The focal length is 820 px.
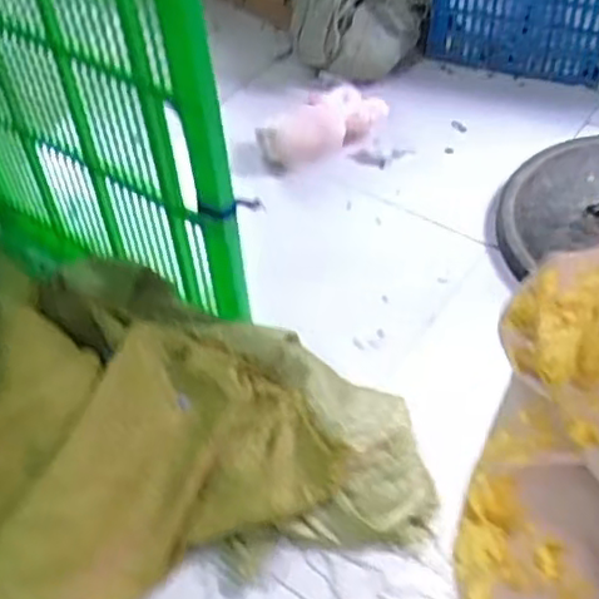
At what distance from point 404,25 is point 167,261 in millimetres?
789

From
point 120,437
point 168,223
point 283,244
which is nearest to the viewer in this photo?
point 120,437

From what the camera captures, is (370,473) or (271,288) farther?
(271,288)

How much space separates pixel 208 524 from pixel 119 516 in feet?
0.33

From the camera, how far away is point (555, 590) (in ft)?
1.08

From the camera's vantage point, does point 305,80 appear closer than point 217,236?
No

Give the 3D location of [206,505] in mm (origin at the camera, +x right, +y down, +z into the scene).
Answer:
(-107, 235, 949)

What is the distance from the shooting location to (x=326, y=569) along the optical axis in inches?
36.97

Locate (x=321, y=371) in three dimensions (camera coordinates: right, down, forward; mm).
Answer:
(28, 92, 1056)

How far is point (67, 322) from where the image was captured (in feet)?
3.42

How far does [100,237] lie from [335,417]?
42.6 centimetres

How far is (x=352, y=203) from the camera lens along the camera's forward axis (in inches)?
53.93

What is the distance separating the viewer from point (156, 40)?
80.4cm

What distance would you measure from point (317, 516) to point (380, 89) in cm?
89.2

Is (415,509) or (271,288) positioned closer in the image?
(415,509)

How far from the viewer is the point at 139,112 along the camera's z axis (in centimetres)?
92.0

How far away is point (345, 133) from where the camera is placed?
143.5cm

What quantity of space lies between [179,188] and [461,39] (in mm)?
877

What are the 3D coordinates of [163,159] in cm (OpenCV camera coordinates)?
(-16.0, -16.4, 95.3)

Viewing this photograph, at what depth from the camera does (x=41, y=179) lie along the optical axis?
3.853 ft

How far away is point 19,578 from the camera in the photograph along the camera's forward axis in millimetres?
839

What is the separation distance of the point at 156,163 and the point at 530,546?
73.2 cm

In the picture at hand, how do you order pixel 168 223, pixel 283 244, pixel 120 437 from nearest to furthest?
pixel 120 437 → pixel 168 223 → pixel 283 244
